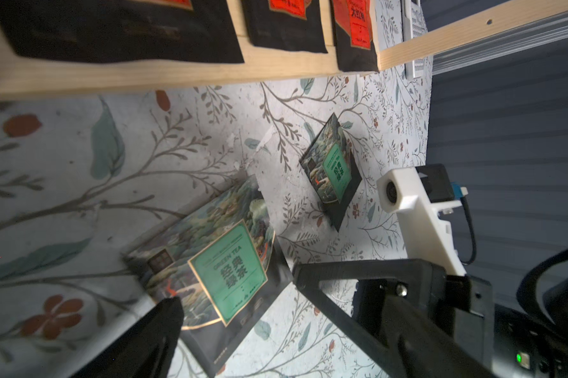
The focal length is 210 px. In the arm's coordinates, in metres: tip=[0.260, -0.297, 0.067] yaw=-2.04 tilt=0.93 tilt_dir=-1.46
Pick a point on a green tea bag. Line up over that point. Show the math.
Green tea bag: pixel (205, 260)
Where the gripper would land: (221, 277)
Gap right in the picture ~ -0.010 m
Gap up in the picture ~ 0.012 m
Picture right, in the arm's axes = (cos(yaw), sin(yaw)) = (cos(-2.04), sin(-2.04)) = (-0.452, -0.892)
Picture up, in the arm's axes = (-sin(yaw), cos(yaw)) = (0.892, -0.452)
Move = gap right * picture right + gap up * picture up = -0.010 * (-0.452, -0.892) + 0.012 * (0.892, -0.452) = (0.015, 0.003) m
Target = tip + move = (0.260, -0.297) + (0.015, 0.003) = (0.275, -0.294) m
Distance to move = sqrt(0.015**2 + 0.003**2) = 0.015 m
Lined up already (within 0.02 m)? 0.015 < 0.02, so yes
